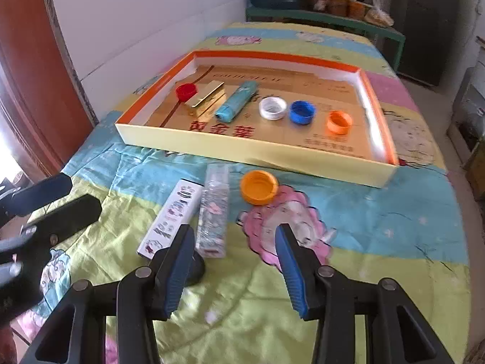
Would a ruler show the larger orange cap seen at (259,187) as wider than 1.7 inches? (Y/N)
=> N
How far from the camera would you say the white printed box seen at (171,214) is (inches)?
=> roughly 6.8 inches
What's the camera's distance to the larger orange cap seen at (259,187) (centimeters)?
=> roughly 18.9 centimeters
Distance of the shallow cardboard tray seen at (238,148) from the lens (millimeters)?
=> roughly 200 millimeters
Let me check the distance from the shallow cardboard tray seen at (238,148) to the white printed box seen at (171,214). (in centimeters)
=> roughly 8.4 centimeters
